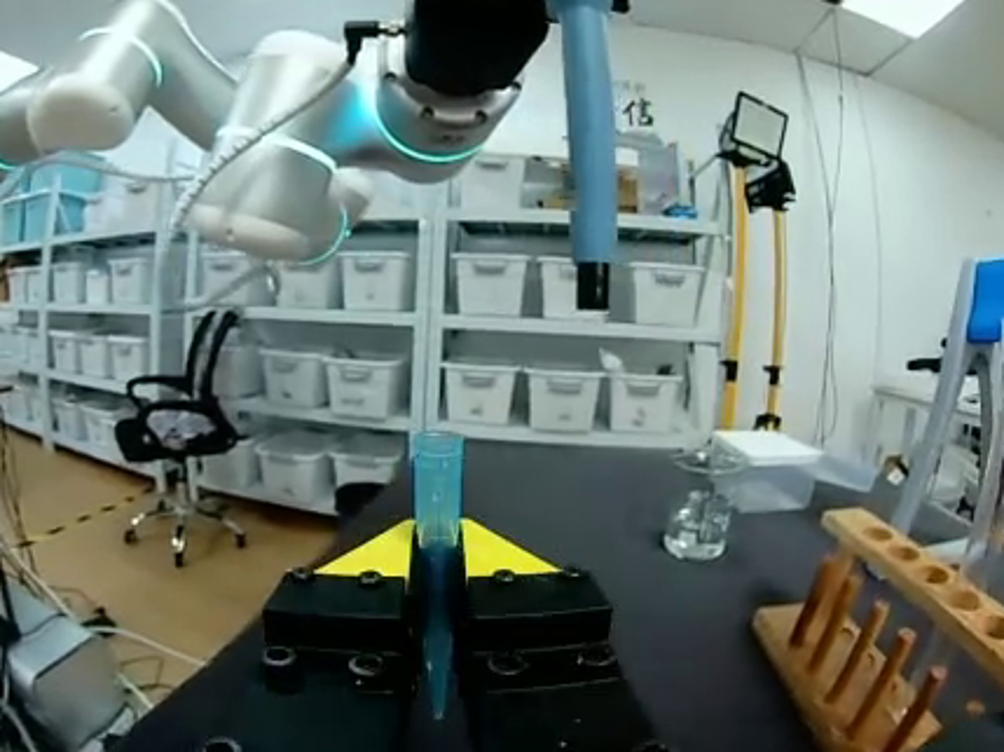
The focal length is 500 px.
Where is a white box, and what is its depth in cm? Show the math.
Position in the image: (490, 277)
Endpoints: (457, 284), (523, 284)
Size in the image = 523 - 457 = 66 px
Physical size ≈ 24.9 cm
Depth = focal length · physical size / size in the image = 500 · 24.9 / 66 = 188.6 cm
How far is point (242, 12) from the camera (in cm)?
220.0
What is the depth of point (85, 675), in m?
0.59
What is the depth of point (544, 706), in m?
0.06
